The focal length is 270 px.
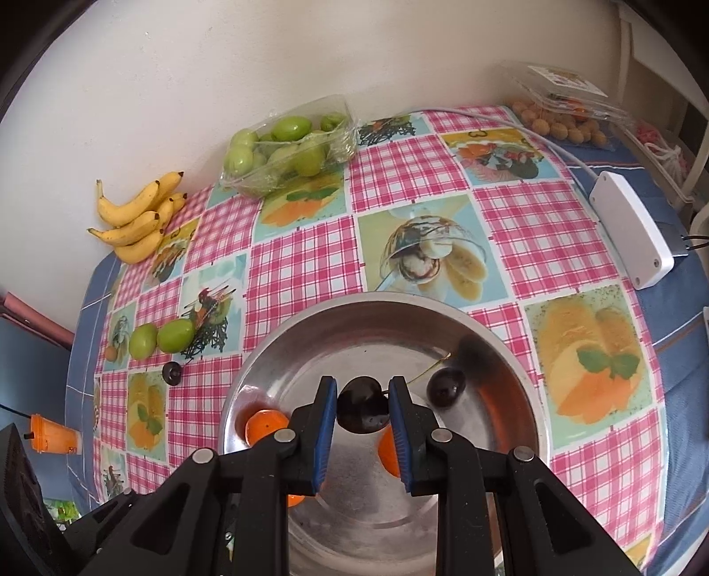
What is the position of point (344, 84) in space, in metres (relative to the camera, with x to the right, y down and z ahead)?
(-0.021, -0.323, 0.285)

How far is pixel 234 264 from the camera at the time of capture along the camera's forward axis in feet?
0.952

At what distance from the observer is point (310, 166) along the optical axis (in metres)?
0.289

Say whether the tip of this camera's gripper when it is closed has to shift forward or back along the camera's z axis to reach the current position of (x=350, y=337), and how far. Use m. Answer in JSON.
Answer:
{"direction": "forward", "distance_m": 0.079}

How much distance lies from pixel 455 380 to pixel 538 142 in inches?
12.70

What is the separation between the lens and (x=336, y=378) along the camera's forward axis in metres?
0.208

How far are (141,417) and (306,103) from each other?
497 millimetres

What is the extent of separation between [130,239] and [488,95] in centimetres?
64.3

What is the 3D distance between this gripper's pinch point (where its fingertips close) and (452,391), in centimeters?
6.7

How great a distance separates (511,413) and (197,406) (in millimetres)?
283

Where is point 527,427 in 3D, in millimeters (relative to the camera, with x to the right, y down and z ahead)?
(104, 71, 135)

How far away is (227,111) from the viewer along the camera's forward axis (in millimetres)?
295

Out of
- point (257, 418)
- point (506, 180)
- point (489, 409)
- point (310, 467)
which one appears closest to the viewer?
point (310, 467)

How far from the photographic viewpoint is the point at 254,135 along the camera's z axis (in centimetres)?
29.5

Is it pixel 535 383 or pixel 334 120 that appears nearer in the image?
pixel 535 383

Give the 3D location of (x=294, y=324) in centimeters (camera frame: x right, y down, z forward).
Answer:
(-4.8, 0.9, 19.8)

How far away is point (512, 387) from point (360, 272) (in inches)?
6.08

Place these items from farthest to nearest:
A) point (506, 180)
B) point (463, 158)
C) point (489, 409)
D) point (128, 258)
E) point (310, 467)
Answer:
point (128, 258)
point (463, 158)
point (506, 180)
point (489, 409)
point (310, 467)

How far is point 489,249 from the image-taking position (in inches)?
8.36

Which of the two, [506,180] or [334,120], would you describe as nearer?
[506,180]

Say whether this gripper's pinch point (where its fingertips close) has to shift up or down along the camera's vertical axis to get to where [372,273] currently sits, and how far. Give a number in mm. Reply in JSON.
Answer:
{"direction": "up", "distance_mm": 71}

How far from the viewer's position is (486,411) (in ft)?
0.539

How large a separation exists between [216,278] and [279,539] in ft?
1.009

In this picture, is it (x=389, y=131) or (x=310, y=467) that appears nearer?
(x=310, y=467)

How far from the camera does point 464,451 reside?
0.070 metres

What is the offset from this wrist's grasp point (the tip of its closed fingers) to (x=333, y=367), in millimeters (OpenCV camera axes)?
(-22, 7, 82)

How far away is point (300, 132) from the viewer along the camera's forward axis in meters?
0.286
